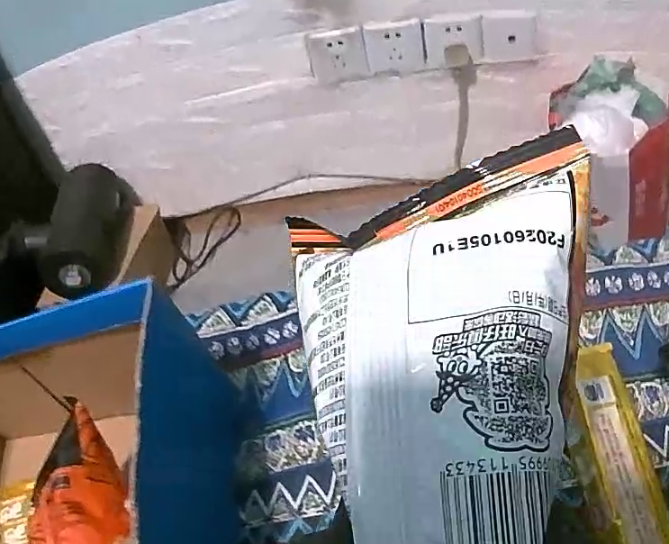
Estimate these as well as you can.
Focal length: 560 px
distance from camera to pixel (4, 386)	322 millimetres
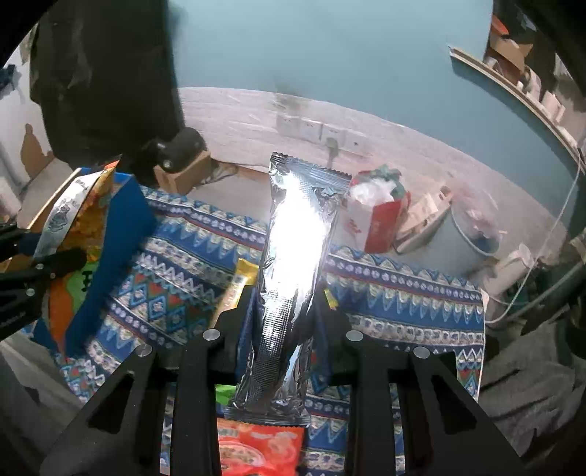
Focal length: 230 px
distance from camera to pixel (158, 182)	938 millimetres
